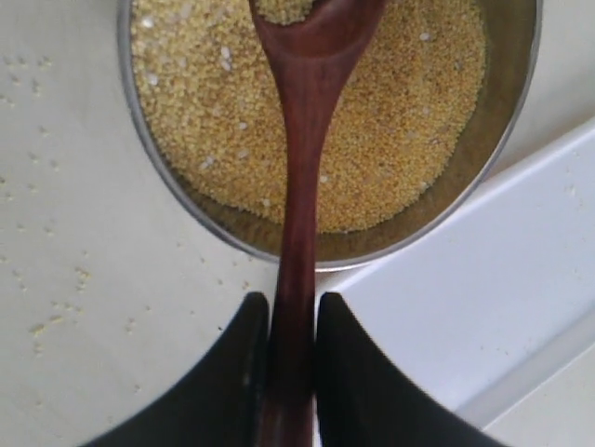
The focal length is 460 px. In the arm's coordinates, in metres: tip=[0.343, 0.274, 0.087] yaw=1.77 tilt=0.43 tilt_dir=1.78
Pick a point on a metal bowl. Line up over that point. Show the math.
Metal bowl: pixel (513, 20)
Where the gripper would land: (202, 207)
Error right in the picture: about 0.097 m
Error up in the picture: about 0.077 m
Picture right, in the arm's axes = (cos(yaw), sin(yaw)) = (cos(1.77), sin(1.77)) = (-0.198, 0.980)
Picture up, in the arm's axes = (-sin(yaw), cos(yaw)) = (-0.980, -0.198)
Move = error right * picture right + error up * picture up = 0.097 * (-0.198, 0.980) + 0.077 * (-0.980, -0.198) = (-0.095, 0.080) m
New position = tip + move = (0.343, 0.274) + (-0.095, 0.080) = (0.248, 0.354) m
Distance to move = sqrt((-0.095)^2 + 0.080^2) = 0.124 m
Lined up already (within 0.02 m)? 0.124 >= 0.02, so no
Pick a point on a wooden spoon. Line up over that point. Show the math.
Wooden spoon: pixel (312, 55)
Where the gripper would land: (202, 207)
Error right in the picture: about 0.011 m
Error up in the picture: about 0.067 m
Picture right, in the arm's axes = (cos(yaw), sin(yaw)) = (cos(1.77), sin(1.77)) = (-0.198, 0.980)
Picture up, in the arm's axes = (-sin(yaw), cos(yaw)) = (-0.980, -0.198)
Move = error right * picture right + error up * picture up = 0.011 * (-0.198, 0.980) + 0.067 * (-0.980, -0.198) = (-0.068, -0.002) m
New position = tip + move = (0.343, 0.274) + (-0.068, -0.002) = (0.275, 0.272) m
Distance to move = sqrt((-0.068)^2 + (-0.002)^2) = 0.068 m
Lined up already (within 0.02 m)? 0.068 >= 0.02, so no
